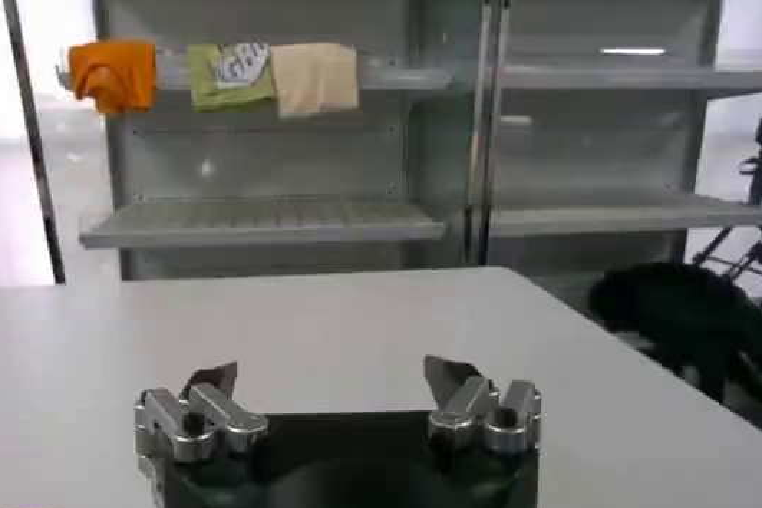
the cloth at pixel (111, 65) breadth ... 18 centimeters.
